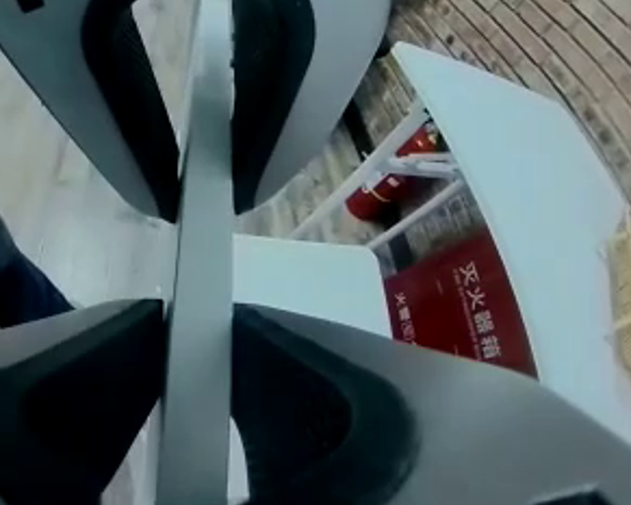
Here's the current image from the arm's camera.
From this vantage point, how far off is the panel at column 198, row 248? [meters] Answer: About 0.092 m.
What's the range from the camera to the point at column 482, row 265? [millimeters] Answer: About 802 mm.
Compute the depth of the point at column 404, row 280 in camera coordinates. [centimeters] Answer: About 100.5 cm.
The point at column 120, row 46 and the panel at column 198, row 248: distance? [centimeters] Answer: About 7.6 cm.
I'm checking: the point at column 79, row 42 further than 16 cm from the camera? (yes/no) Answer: No.
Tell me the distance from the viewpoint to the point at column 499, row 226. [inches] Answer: About 13.8 in.
